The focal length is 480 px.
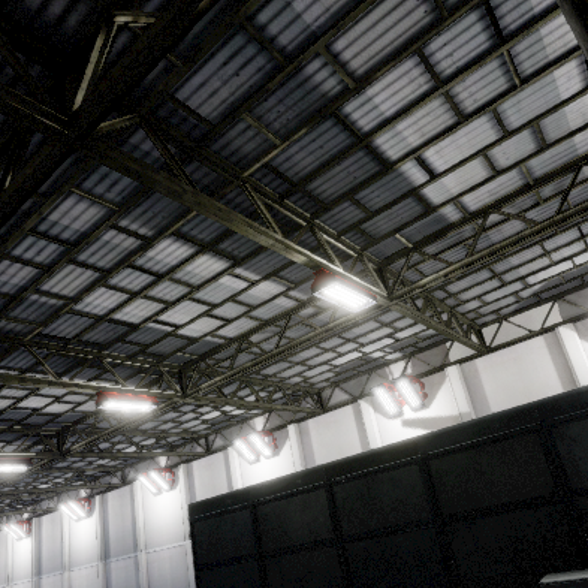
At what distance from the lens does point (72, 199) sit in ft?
27.5

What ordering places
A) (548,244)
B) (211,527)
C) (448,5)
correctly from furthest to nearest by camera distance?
1. (548,244)
2. (211,527)
3. (448,5)

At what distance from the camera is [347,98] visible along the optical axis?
731 cm

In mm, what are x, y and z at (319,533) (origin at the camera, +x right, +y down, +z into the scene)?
(490, 4521, 8516)

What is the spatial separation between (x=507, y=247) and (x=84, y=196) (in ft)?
26.3

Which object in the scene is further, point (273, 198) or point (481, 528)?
point (273, 198)

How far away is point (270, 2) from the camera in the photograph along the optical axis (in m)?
6.05

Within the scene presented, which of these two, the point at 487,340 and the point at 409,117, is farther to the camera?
the point at 487,340

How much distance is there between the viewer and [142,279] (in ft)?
35.5

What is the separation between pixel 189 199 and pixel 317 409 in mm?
15113

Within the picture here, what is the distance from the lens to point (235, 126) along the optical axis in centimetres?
756

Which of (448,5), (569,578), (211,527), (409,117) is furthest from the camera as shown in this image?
(211,527)

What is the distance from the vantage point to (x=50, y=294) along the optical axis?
1070 cm

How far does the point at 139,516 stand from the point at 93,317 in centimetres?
1946

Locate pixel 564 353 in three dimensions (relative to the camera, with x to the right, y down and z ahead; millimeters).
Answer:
(9117, 2032, 15267)

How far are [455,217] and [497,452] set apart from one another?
559 cm

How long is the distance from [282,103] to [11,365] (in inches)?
427

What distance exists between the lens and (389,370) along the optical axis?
19.3 meters

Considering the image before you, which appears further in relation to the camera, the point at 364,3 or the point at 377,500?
the point at 377,500

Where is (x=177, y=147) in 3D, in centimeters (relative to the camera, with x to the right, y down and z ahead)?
(-167, -209, 751)

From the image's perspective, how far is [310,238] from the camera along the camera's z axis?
1050 centimetres

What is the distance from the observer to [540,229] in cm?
956

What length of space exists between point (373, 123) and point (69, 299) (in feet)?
24.5
